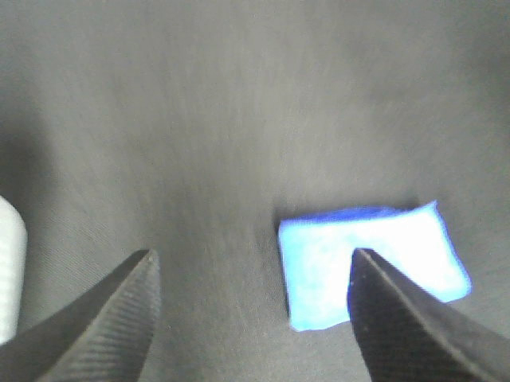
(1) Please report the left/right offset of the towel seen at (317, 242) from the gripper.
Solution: About 6.4 cm to the right, I think.
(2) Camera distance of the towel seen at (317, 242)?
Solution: It's 37.5 cm away.
